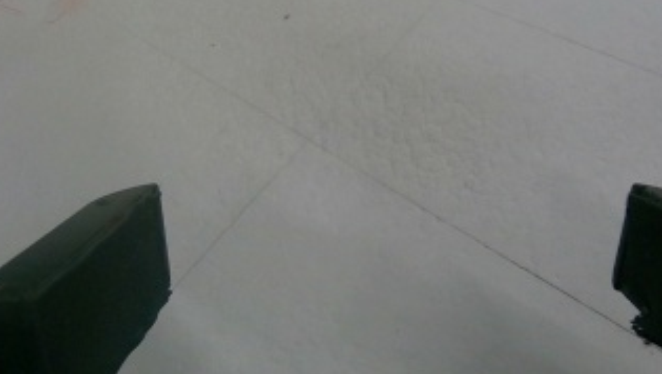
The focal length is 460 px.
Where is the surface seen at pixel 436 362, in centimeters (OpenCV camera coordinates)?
(3.0, 4.9, 12.9)

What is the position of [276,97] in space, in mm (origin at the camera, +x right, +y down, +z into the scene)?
(-21, -35, 181)

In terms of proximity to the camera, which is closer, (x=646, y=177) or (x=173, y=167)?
(x=646, y=177)

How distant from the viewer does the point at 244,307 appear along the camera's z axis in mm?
143

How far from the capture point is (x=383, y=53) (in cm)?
18.4

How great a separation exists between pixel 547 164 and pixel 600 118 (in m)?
0.028

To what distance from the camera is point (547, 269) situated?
0.136m

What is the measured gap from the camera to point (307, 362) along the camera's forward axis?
13.4cm

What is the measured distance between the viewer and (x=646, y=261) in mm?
82

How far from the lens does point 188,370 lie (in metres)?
0.137

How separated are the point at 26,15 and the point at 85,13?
0.032 m

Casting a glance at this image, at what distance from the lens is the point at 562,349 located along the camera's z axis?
12.5 centimetres

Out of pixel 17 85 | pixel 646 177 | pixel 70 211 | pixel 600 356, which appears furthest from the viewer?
pixel 17 85

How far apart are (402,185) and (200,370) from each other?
85mm

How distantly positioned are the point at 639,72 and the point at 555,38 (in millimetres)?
33

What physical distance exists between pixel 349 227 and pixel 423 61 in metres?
0.076

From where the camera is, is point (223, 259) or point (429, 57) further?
point (429, 57)

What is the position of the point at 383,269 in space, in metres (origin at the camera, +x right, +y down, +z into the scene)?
(0.016, 0.026, 0.143)

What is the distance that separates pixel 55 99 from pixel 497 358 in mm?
196

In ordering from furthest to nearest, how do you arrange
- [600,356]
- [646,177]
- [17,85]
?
[17,85] > [646,177] > [600,356]

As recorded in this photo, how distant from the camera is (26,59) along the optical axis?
0.210 metres

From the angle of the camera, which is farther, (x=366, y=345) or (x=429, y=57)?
(x=429, y=57)

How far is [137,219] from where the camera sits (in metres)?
0.081
